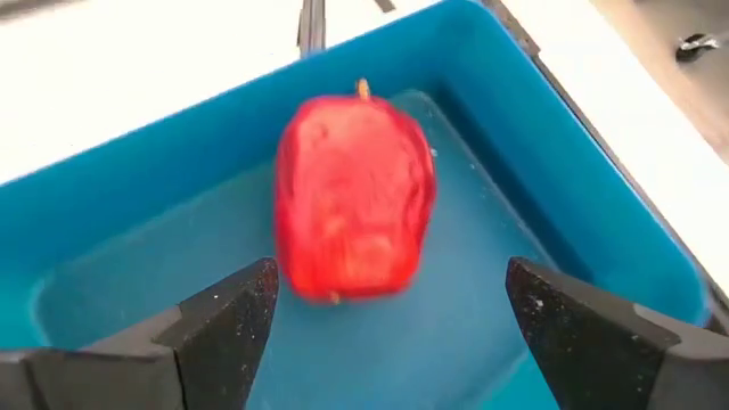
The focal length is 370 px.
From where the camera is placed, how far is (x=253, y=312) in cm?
8.5

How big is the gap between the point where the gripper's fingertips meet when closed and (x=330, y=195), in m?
0.045

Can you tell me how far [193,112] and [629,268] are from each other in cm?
22.6

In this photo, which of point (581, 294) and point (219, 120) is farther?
point (219, 120)

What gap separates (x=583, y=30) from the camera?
0.300 m

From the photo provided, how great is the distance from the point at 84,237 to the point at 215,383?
0.144 m

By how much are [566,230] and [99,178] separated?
235mm

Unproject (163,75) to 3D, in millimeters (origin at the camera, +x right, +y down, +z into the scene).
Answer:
(-118, -78, 217)

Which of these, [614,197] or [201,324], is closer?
[201,324]

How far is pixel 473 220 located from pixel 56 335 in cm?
22.0

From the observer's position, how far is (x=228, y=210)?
0.197 metres

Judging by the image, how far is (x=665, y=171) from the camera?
0.263m

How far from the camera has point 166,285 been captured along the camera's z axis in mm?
179

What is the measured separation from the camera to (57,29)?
0.702 feet

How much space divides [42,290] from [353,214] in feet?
0.496

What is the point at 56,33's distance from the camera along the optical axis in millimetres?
213

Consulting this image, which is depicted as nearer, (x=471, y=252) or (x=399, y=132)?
(x=399, y=132)

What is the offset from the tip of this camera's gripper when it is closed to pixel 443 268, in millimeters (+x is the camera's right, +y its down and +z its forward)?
(37, 17, 102)

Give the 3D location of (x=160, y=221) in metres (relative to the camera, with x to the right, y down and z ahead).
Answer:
(-0.104, 0.007, 0.188)

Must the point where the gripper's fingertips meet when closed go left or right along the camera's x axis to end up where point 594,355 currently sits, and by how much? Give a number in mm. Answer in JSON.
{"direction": "right", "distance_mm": 36}

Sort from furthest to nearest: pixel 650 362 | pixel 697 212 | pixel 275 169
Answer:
1. pixel 697 212
2. pixel 275 169
3. pixel 650 362

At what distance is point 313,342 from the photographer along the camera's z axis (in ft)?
0.607

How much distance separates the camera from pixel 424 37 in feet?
0.681

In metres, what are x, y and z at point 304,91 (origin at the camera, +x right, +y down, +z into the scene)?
(-0.028, -0.058, 0.183)

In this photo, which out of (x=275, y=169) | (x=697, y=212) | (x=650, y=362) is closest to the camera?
(x=650, y=362)

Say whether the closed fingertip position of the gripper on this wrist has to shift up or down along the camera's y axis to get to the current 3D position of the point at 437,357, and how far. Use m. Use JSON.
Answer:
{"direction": "down", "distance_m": 0.061}
